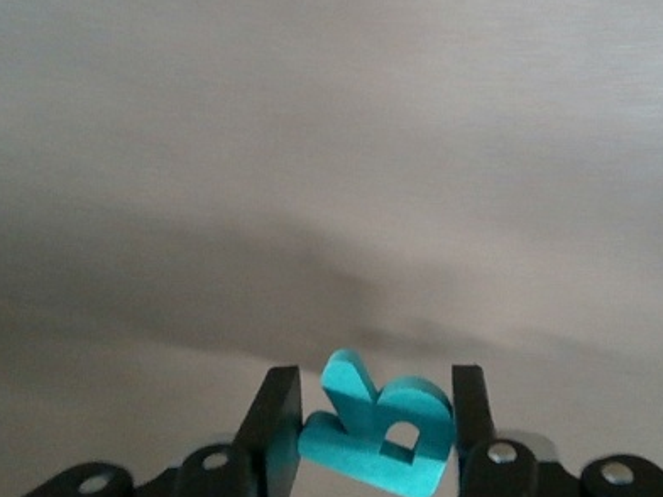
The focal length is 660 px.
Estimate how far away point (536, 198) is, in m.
0.19
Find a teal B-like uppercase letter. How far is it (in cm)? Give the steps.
Position in the image: (374, 435)
Endpoints: (360, 480), (400, 377)
Size in pixels = sqrt((400 - 360)^2 + (480 - 377)^2) = 110 px
True size ≈ 2.4 cm
Distance = focal length * true size / size in pixels = 660 * 2.4 / 110 = 14.4 cm
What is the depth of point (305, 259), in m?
0.19
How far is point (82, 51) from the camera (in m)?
0.18
